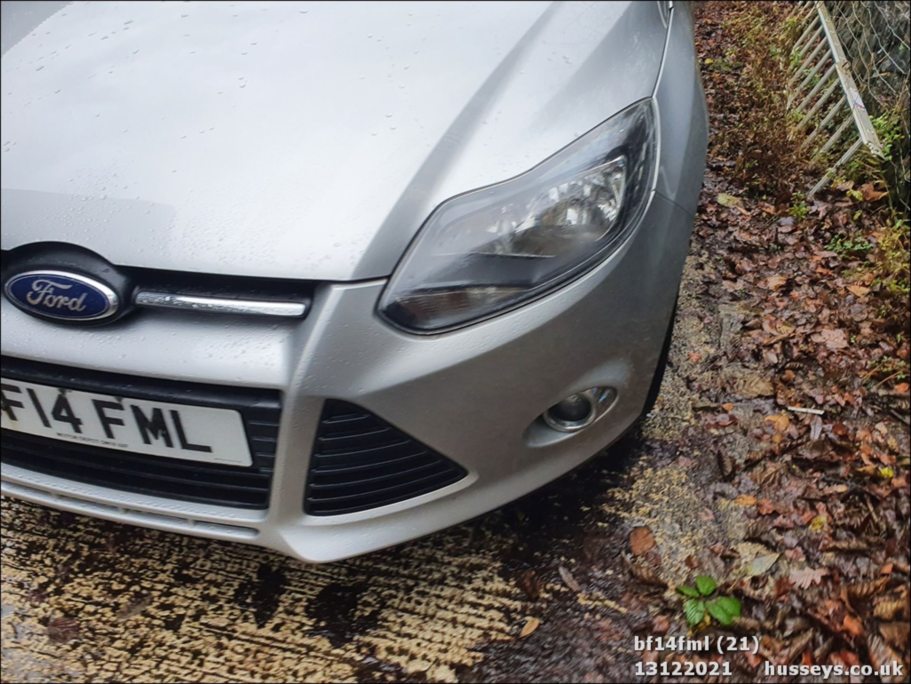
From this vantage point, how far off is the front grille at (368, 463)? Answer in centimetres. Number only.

141.6

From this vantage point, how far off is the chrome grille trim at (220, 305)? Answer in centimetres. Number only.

132.9

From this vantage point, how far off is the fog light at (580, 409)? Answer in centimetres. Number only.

150.8

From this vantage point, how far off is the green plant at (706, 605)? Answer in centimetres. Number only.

161.7

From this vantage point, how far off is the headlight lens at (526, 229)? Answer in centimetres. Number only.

138.0

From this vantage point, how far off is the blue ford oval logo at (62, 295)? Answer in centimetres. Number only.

135.1

